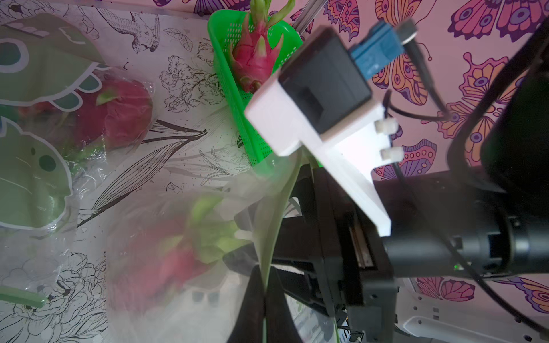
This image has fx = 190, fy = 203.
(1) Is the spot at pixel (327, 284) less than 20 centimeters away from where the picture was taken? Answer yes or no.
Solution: yes
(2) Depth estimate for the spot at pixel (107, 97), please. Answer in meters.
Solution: The camera is 0.26 meters from the spot at pixel (107, 97).
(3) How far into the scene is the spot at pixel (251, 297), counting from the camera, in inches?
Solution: Maybe 3 inches.
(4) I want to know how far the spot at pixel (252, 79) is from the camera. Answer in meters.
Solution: Around 0.44 meters.
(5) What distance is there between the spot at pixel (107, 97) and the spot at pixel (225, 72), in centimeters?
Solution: Straight line: 20 centimeters.
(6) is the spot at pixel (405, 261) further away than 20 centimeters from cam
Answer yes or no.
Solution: no
